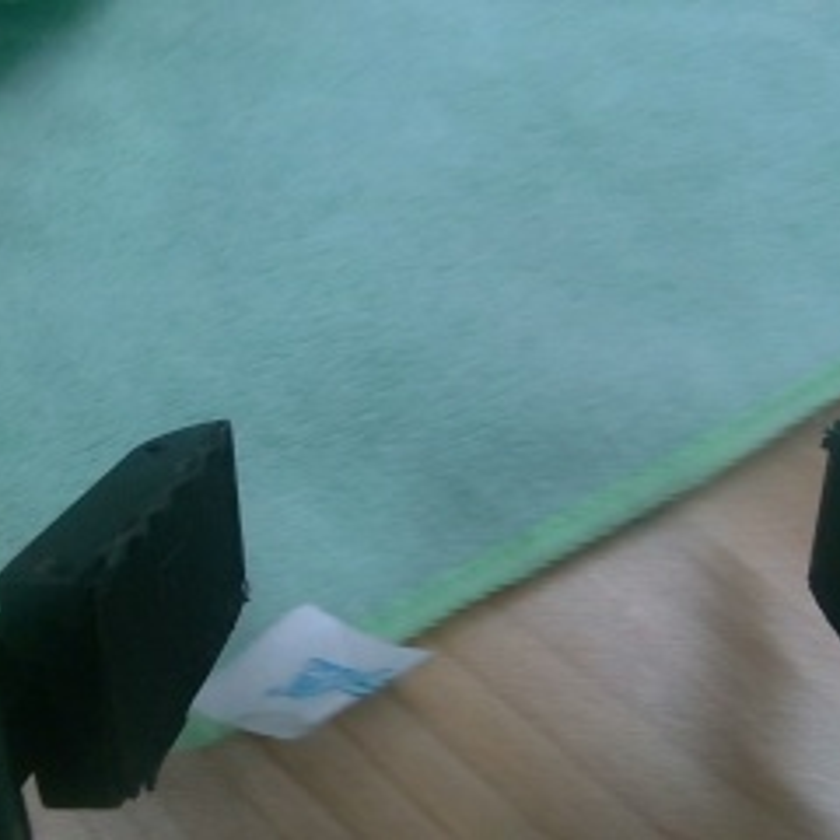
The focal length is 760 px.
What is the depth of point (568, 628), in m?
0.123
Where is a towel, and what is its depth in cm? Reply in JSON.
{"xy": [509, 243], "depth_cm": 15.7}
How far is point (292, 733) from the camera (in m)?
0.119
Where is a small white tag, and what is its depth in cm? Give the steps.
Position in the image: (316, 666)
Edge pixels: (276, 624), (332, 713)
Size in pixels = √((332 − 276)² + (713 − 624)²) = 105 px
Real size ≈ 1.7 cm
Distance from the camera = focal length × real size / size in pixels = 760 × 1.7 / 105 = 12.3 cm
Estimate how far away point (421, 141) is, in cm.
17.1
